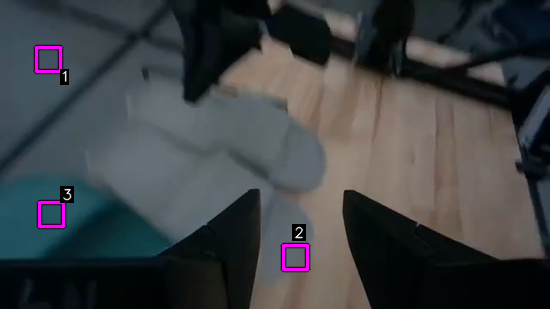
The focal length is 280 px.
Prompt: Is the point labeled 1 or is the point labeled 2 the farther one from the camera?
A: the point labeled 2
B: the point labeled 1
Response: B

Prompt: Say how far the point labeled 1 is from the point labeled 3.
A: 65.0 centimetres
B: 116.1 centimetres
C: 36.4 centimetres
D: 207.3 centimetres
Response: D

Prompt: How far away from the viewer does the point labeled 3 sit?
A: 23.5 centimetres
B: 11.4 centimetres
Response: A

